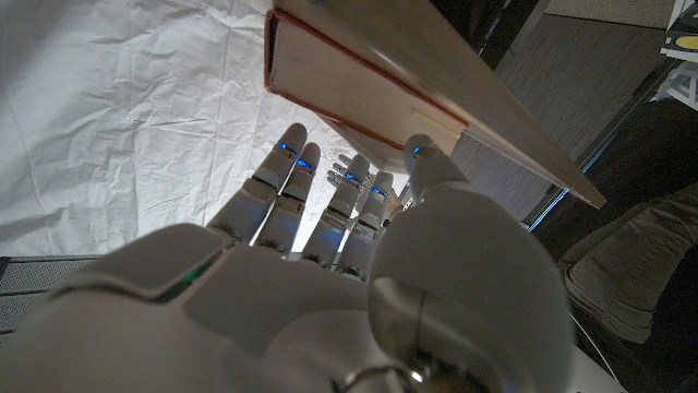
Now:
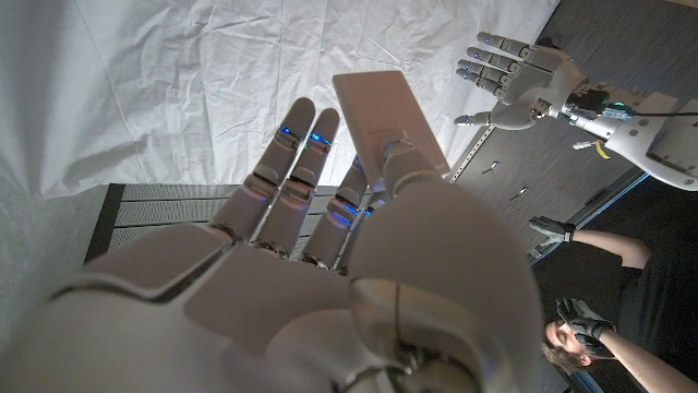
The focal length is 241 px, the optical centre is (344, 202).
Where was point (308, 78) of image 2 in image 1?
[241, 163]
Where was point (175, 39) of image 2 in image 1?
[110, 131]
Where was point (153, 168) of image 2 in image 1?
[63, 240]
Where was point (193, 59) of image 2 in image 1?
[127, 147]
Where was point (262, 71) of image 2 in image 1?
[196, 158]
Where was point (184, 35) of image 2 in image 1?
[121, 129]
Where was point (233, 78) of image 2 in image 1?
[167, 162]
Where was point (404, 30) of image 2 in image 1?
[324, 133]
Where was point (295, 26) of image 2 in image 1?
[229, 127]
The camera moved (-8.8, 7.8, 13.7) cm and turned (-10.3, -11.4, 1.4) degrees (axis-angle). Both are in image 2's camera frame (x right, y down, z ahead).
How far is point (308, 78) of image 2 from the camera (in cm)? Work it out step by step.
In image 1: (241, 163)
Lens distortion: small, but non-square pixels can throw off triangulation
Depth by eye ≈ 75.1 cm
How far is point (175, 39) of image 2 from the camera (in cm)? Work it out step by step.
In image 1: (110, 131)
Lens distortion: small, but non-square pixels can throw off triangulation
Depth by eye ≈ 58.5 cm
